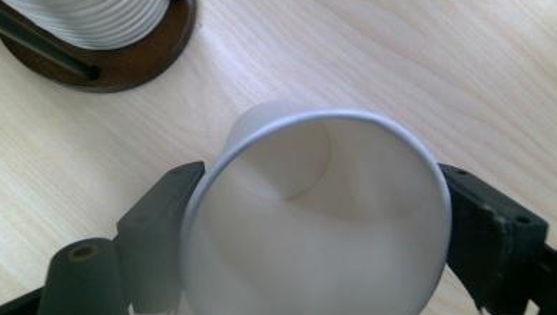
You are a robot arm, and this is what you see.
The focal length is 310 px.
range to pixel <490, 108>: 7.8 inches
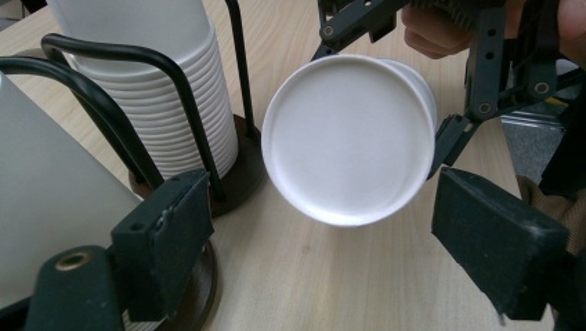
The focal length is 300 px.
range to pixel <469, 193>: 3.0 inches
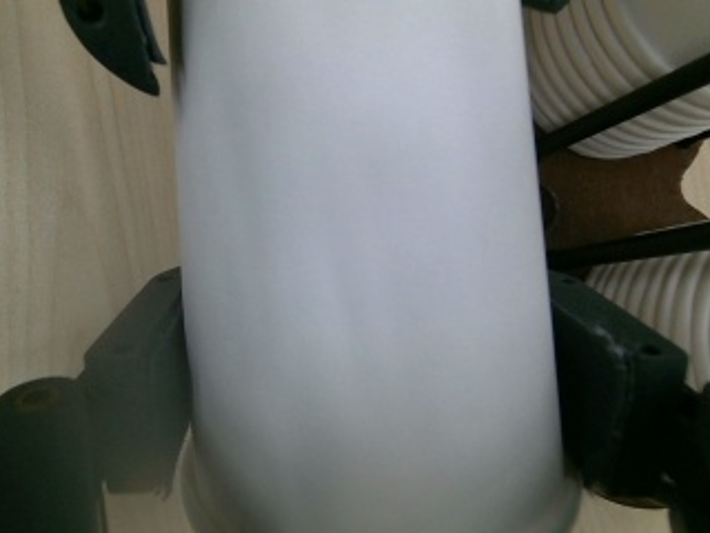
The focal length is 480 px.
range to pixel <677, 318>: 5.1 inches
